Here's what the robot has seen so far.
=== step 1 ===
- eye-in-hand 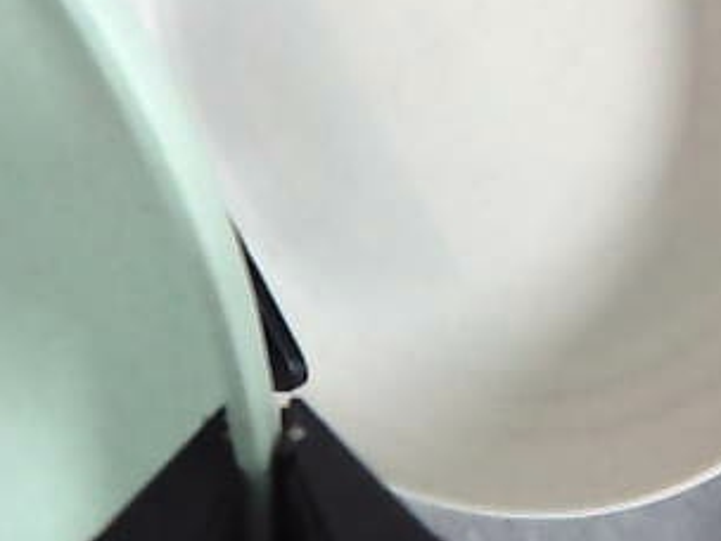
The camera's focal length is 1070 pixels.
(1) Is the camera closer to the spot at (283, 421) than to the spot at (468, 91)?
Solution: Yes.
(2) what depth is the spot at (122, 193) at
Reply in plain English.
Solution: Depth: 129 mm.
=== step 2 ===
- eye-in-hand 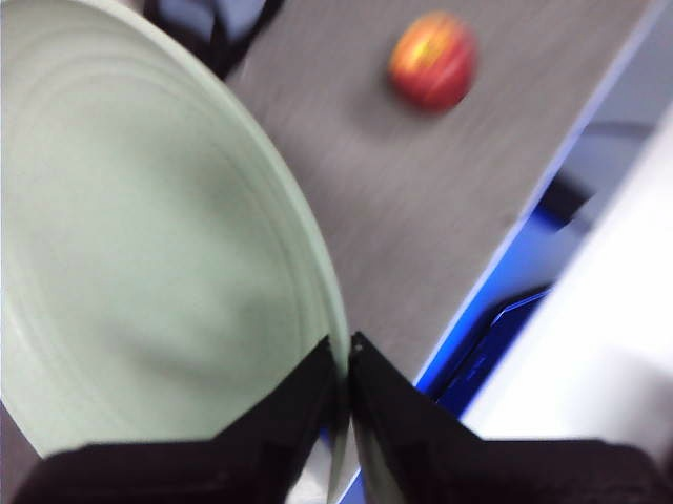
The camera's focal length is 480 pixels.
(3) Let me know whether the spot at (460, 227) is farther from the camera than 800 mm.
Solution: No.
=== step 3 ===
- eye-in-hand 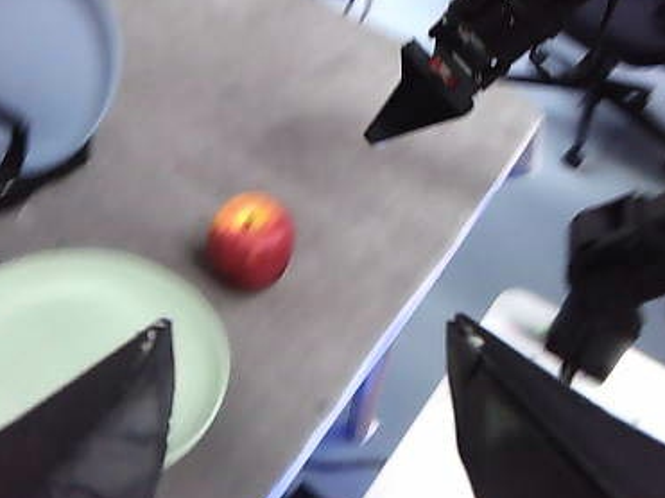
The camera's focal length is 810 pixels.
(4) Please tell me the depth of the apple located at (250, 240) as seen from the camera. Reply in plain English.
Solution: The camera is 646 mm from the apple located at (250, 240).
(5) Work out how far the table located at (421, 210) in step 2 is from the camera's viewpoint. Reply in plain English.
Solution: Estimated at 427 mm.
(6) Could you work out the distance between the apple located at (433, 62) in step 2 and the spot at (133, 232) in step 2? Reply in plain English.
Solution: 332 mm
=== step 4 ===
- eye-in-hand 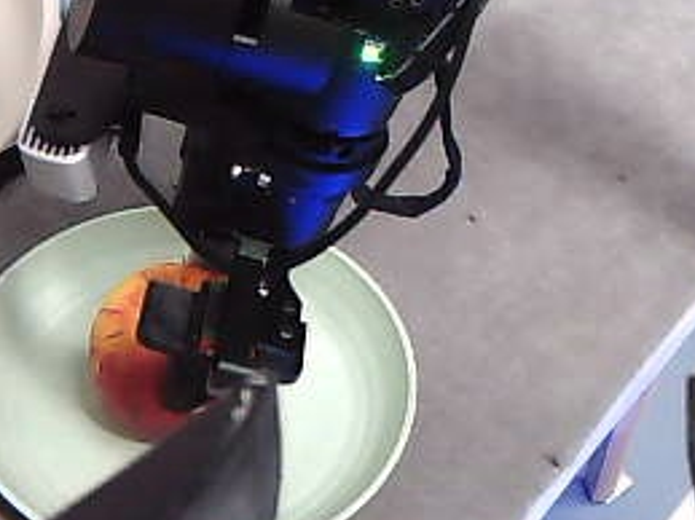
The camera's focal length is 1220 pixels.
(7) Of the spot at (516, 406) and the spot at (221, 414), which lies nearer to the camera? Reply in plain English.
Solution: The spot at (221, 414) is closer to the camera.
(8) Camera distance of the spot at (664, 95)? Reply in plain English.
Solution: 802 mm or so.
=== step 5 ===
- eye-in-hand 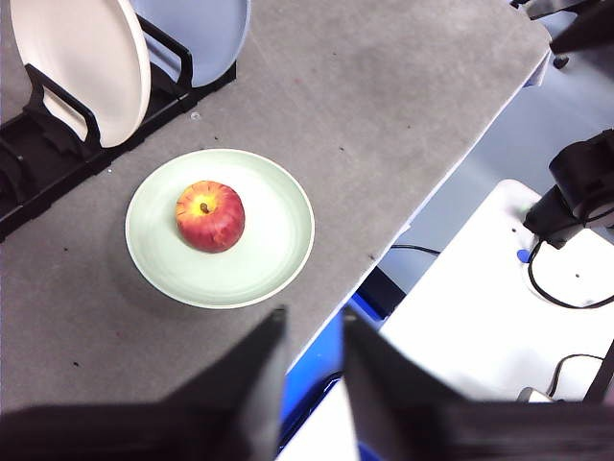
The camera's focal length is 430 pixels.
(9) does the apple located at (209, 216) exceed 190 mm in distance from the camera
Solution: Yes.
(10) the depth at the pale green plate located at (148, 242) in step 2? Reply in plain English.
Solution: Around 165 mm.
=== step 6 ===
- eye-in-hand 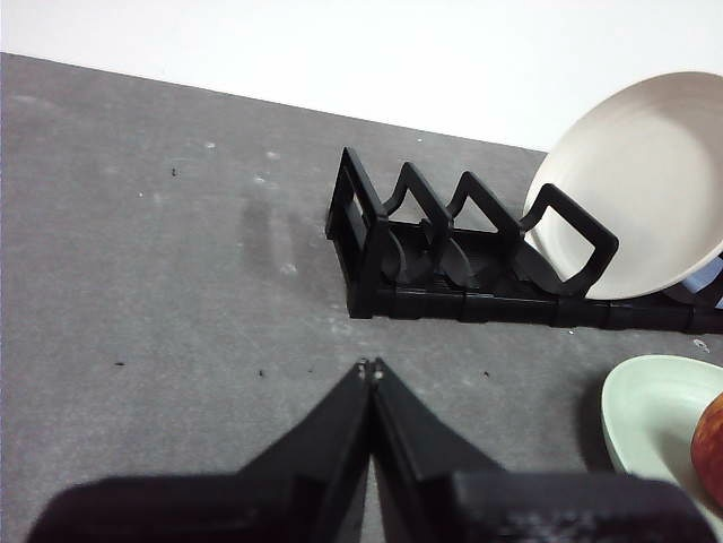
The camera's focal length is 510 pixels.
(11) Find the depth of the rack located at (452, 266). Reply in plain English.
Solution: Around 408 mm.
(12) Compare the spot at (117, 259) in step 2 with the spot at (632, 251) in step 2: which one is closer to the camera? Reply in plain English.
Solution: The spot at (117, 259) in step 2, it seems.
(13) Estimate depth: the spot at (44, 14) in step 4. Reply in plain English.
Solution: 551 mm.
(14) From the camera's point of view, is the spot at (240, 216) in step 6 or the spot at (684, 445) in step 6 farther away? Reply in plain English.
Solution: I'd go with the spot at (240, 216) in step 6.
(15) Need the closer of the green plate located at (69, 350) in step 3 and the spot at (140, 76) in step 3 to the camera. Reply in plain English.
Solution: the green plate located at (69, 350) in step 3
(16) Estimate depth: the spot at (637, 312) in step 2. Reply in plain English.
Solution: Its depth is about 382 mm.
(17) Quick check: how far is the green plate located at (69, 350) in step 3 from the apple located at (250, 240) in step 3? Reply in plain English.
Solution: I'd say 157 mm.
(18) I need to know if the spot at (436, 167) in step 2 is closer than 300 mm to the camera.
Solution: No.
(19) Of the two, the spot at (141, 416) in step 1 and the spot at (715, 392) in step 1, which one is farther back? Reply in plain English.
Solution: It would be the spot at (715, 392) in step 1.
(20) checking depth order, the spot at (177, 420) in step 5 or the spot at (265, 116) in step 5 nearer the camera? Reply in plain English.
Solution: The closer one is the spot at (177, 420) in step 5.
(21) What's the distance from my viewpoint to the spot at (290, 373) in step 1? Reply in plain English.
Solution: Estimated at 245 mm.
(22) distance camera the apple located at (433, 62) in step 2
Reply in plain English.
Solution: Maybe 415 mm.
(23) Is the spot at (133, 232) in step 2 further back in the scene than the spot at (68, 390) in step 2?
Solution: No.
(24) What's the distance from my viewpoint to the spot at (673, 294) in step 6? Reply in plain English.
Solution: Its depth is about 466 mm.
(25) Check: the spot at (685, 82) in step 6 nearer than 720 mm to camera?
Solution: Yes.
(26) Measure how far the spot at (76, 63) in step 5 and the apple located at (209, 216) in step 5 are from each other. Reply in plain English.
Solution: Best guess: 245 mm.
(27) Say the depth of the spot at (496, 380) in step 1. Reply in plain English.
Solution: It's roughly 251 mm from the lens.
